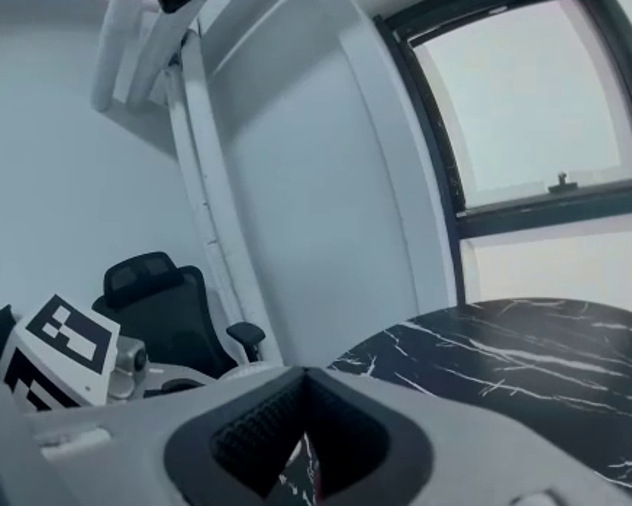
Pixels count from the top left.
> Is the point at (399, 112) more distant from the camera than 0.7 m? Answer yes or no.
no
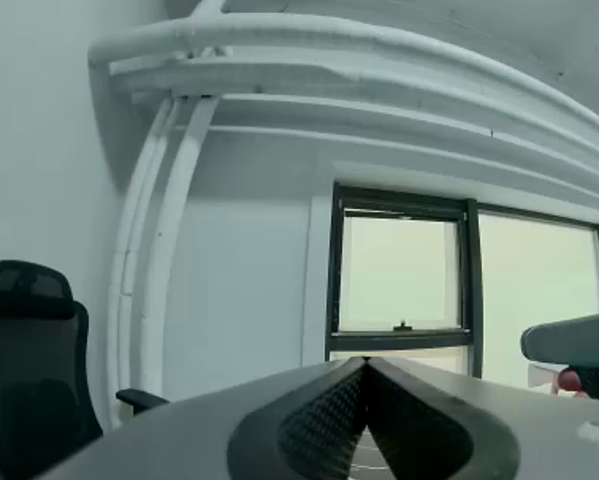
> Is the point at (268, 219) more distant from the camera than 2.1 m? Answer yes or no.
no
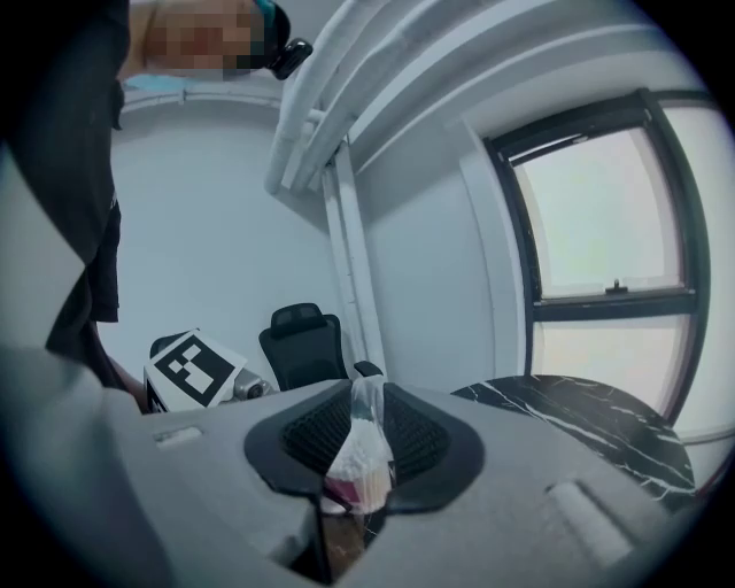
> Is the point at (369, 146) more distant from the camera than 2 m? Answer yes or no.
no
